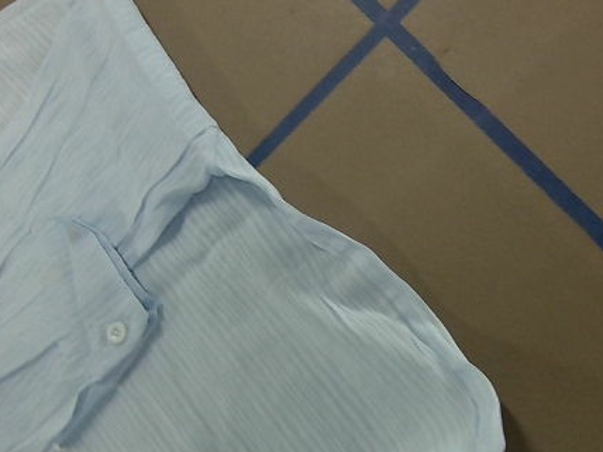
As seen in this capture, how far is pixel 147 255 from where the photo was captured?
1.313 feet

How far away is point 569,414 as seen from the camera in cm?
28.7

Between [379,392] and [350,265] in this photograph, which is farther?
[350,265]

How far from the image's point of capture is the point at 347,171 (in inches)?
14.18

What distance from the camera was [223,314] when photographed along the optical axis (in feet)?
1.22

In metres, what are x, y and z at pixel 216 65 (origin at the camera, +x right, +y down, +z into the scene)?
(-0.052, -0.098, 0.413)

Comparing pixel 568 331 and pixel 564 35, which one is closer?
pixel 568 331

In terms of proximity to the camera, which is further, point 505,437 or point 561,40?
point 561,40

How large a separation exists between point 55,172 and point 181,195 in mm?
106

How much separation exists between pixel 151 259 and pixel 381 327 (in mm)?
152

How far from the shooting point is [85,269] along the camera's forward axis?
41.0 cm

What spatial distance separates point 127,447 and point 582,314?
263mm

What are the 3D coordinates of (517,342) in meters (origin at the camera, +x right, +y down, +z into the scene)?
(0.104, 0.056, 0.304)

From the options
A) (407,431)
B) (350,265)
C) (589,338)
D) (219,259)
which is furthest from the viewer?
(219,259)

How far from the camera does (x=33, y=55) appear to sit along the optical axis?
1.572 feet

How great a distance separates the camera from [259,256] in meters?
0.37

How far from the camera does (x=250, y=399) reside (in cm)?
35.5

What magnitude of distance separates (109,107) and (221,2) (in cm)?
9.8

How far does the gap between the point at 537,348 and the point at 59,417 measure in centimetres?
28.4

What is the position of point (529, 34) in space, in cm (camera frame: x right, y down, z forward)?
(11.7, -9.8, 33.3)

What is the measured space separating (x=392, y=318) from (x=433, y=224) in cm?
5.3

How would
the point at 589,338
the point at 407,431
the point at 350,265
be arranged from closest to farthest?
the point at 589,338, the point at 407,431, the point at 350,265

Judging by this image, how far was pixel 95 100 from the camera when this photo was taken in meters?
0.44
